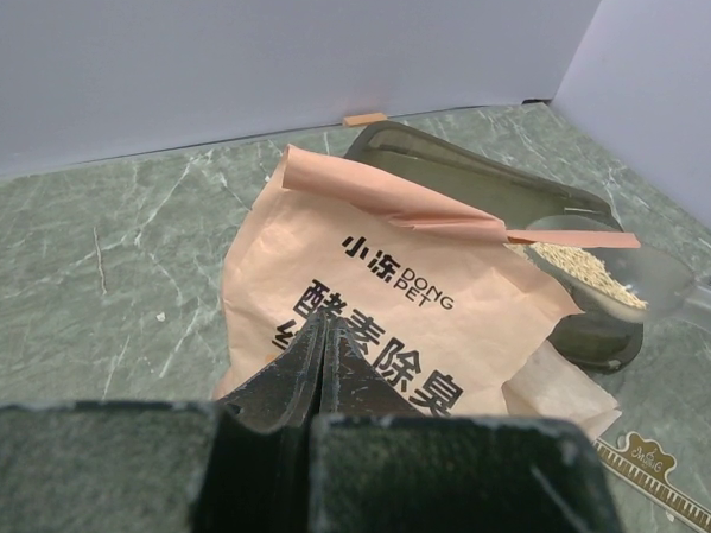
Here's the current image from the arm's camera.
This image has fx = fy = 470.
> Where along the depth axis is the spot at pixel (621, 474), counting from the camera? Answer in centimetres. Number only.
41.7
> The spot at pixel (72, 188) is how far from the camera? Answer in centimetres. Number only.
57.0
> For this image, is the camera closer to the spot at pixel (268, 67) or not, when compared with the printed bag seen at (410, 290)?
no
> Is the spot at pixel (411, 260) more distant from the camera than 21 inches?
no
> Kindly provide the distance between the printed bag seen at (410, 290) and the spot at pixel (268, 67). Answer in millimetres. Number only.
527
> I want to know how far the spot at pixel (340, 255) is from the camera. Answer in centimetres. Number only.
24.2
